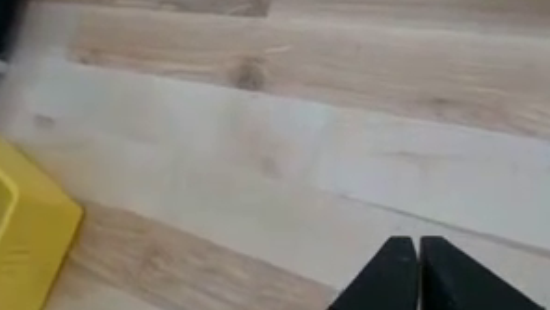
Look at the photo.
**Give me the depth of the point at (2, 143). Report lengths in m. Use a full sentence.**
Relative to the camera, the point at (2, 143) sits at a depth of 0.487 m.

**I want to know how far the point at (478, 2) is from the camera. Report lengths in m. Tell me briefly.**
The depth of the point at (478, 2) is 0.269 m.

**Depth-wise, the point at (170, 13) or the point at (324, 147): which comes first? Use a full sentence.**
Between the point at (170, 13) and the point at (324, 147), the one more in the foreground is the point at (324, 147).

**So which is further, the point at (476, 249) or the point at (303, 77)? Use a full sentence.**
Depth comparison of the point at (476, 249) and the point at (303, 77): the farther is the point at (303, 77).

